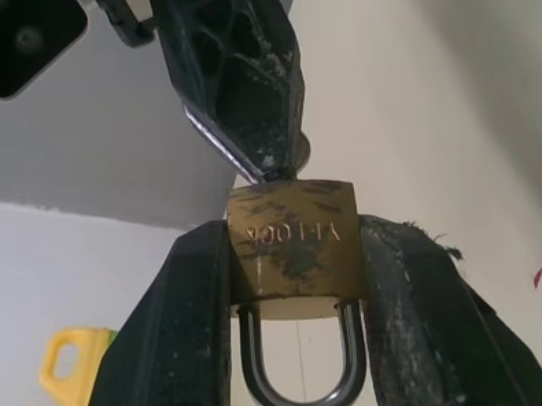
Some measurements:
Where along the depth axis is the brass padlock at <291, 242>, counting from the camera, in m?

around 0.093 m

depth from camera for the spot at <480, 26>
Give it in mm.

around 223 mm

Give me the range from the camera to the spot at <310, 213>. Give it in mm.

around 95 mm

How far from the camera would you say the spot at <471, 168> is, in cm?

around 21.7 cm

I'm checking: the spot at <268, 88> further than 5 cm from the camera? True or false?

true

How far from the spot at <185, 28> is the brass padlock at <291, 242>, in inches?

around 2.0 in

